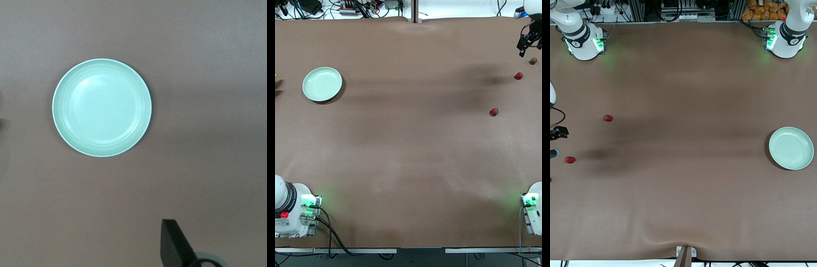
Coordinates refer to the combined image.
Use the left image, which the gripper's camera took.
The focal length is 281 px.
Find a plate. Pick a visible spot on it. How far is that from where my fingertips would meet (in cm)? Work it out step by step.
Where the fingertips would meet: at (79, 235), depth ≈ 16.4 cm
Plate: at (102, 107), depth ≈ 57.8 cm
Ahead = object depth - fingertip depth = 57.8 - 16.4 = 41.4 cm
Right of the fingertips ≈ 2.1 cm
Down from the fingertips ≈ -10.8 cm
Total distance = sqrt(ahead^2 + right^2 + down^2) = sqrt(41.4^2 + 2.1^2 + (-10.8)^2) = 42.8 cm
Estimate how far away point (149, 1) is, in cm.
53.6
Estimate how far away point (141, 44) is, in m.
0.55
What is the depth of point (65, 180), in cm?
62.1
